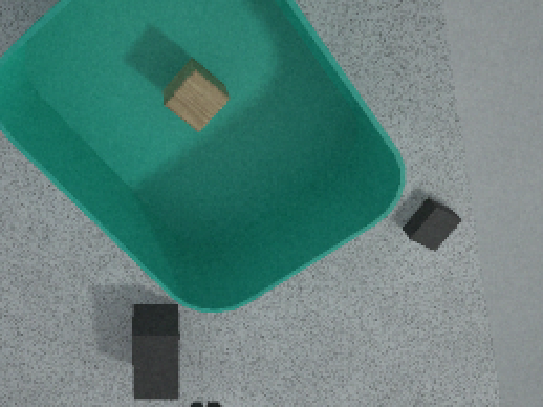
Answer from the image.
[request] depth check: the cube located at x=196, y=95 vs the bin located at x=170, y=177, which is farther
[reply] The bin
[request] From where this photo was taken, how far away is the block located at x=430, y=225 in cm? Spell it out.
[reply] Forty-four centimetres
[request] Estimate the camera's range to pixel x=300, y=147. Answer in cm. Spell it out.
[reply] Forty centimetres
[request] Does pixel x=497, y=273 fall at a range of less than 400 centimetres from the camera? (yes/no)
[reply] Yes
[request] how much farther is pixel x=265, y=191 compared to pixel x=87, y=200
Answer in cm. Spell it out.
[reply] Ten centimetres
[request] What's the distance from my viewpoint to pixel x=439, y=208 in cm? Spell it out.
[reply] Forty-three centimetres
[request] Distance from the block located at x=430, y=225 to the cube located at x=196, y=95 in cm? Spell it out.
[reply] Twenty-one centimetres
[request] How far from the camera would you say pixel x=11, y=212 is in cm? Spell it out.
[reply] Thirty-eight centimetres
